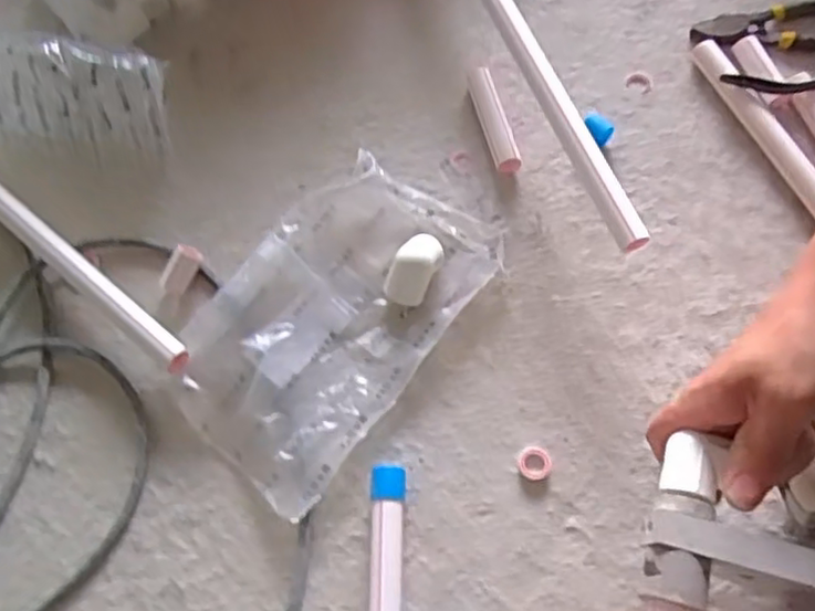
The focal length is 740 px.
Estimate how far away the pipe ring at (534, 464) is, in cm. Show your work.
Endpoints: (534, 445), (534, 483)
Physical span ~ 2.5 cm
Span in the image = 483 - 445 = 38 px
Distance = focal length * physical span / span in the image = 740 * 2.5 / 38 = 48.7 cm
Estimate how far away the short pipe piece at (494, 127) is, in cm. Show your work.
Endpoints: (475, 68), (512, 173)
Physical span ~ 9.1 cm
Span in the image = sqrt((512 - 475)**2 + (173 - 68)**2) = 111 px
Distance = focal length * physical span / span in the image = 740 * 9.1 / 111 = 60.7 cm
